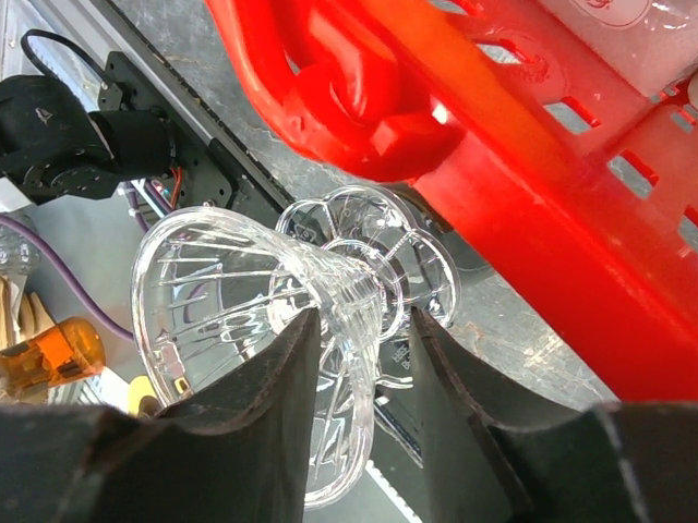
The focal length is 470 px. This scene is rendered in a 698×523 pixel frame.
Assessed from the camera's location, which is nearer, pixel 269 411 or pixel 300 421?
pixel 269 411

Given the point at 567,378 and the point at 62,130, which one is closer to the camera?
the point at 567,378

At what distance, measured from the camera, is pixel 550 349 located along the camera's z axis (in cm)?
30.6

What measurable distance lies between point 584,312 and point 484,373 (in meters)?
0.034

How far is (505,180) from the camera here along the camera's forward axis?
6.1 centimetres

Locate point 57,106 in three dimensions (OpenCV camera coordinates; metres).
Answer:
(-0.213, -0.114, 0.352)

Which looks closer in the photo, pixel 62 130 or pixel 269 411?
pixel 269 411

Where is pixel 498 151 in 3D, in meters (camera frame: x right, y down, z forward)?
(0.020, -0.014, 0.061)

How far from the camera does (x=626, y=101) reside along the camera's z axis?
0.121 meters

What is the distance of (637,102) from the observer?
5.14 inches

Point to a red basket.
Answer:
(564, 218)

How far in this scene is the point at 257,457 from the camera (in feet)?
0.230

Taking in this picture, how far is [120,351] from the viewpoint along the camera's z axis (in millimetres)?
645

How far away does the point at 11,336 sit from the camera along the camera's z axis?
704mm

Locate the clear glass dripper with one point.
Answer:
(227, 283)

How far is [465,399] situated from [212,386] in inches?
1.78

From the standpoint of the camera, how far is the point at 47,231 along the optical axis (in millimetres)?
672

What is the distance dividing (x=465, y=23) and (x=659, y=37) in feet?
0.269
